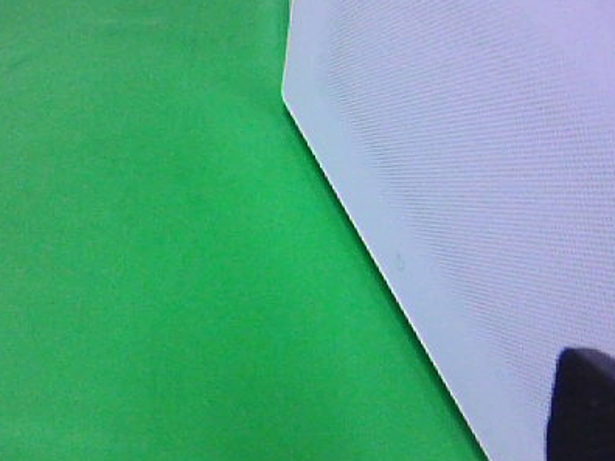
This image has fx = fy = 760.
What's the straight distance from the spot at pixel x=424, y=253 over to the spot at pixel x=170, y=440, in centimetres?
16.2 cm
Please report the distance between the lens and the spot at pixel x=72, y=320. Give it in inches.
16.7 in
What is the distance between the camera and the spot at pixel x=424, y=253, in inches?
16.0 in
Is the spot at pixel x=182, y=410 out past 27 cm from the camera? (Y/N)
Y
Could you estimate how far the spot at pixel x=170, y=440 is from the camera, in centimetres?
38.6 cm
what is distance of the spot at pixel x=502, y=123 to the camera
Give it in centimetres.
32.0 cm
